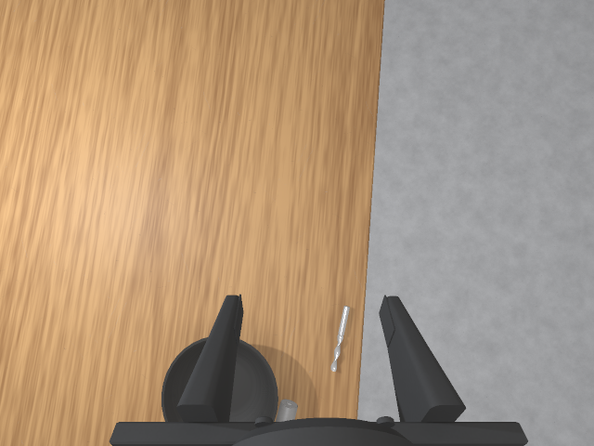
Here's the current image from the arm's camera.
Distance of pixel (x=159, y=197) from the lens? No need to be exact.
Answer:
Depth: 422 mm.
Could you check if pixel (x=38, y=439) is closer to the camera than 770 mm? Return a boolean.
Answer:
true
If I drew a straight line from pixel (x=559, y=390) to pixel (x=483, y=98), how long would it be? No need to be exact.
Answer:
About 1099 mm.
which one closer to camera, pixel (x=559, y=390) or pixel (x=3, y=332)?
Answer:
That's pixel (x=3, y=332).
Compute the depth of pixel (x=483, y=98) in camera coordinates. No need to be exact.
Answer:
That's 1240 mm.
